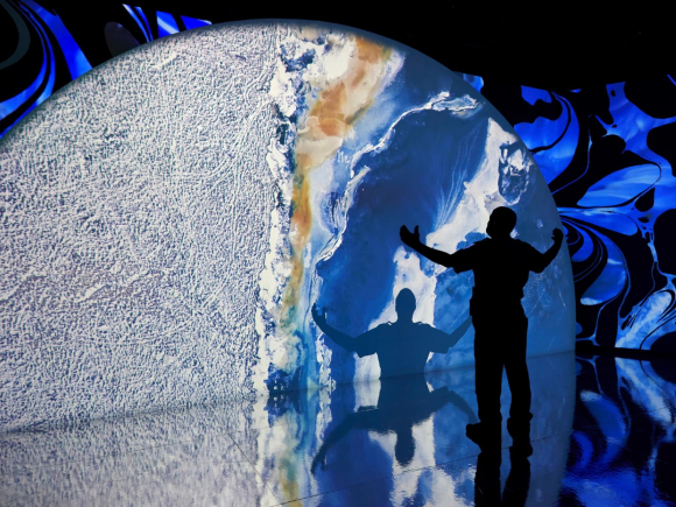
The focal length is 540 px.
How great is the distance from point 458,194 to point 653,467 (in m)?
2.53

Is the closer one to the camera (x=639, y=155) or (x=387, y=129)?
(x=387, y=129)

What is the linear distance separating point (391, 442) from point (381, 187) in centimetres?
190

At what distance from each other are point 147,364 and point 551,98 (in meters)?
4.12

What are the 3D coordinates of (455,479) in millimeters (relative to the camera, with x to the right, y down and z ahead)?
(453, 874, 2055)

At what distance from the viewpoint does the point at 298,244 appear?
3.57 m

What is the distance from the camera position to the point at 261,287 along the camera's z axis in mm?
3478

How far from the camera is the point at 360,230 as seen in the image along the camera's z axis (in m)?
3.80

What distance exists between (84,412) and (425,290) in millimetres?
2396

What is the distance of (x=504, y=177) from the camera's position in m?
4.47

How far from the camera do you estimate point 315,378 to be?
370 cm

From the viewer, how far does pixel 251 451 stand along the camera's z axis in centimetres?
250

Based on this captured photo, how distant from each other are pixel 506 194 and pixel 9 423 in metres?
3.79

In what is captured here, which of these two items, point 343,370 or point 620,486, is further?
point 343,370

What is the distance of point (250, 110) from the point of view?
11.3 ft

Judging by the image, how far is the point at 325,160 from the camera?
367cm

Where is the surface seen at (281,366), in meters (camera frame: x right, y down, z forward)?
(-0.37, 0.75, 3.57)

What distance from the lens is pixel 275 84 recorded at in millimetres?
3512

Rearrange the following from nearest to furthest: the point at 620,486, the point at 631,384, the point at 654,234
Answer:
the point at 620,486, the point at 631,384, the point at 654,234

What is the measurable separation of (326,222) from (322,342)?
2.70 feet

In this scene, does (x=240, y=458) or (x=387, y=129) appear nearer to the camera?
(x=240, y=458)

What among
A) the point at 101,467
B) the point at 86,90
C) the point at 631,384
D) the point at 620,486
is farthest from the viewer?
the point at 631,384

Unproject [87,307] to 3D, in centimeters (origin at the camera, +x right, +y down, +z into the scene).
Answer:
(-138, 30, 305)
